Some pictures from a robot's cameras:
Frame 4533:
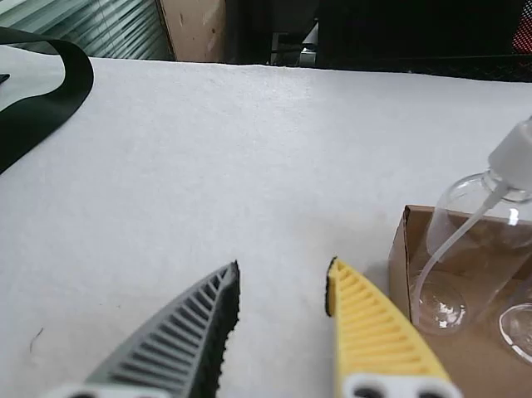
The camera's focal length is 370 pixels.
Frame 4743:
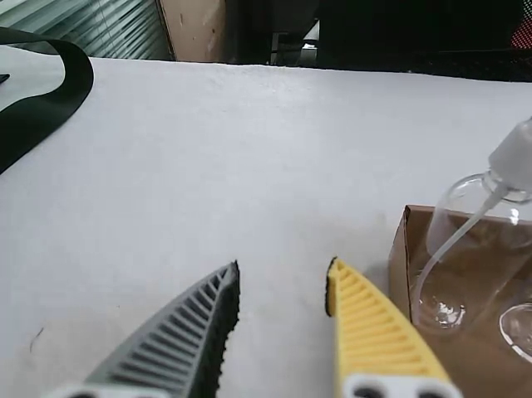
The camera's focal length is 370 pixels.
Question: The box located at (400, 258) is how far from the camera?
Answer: 219 millimetres.

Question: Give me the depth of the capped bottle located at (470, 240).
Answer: 172 millimetres.

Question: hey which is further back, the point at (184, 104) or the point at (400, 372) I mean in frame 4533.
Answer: The point at (184, 104).

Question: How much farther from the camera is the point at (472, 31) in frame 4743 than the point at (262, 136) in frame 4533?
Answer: 148 millimetres.

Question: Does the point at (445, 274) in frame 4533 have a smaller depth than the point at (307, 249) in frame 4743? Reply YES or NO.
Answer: YES.

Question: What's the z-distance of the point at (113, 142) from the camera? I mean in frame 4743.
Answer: 376 millimetres.

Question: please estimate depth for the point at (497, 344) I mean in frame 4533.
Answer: 224 millimetres.

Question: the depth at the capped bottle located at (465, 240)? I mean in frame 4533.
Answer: 174 millimetres.

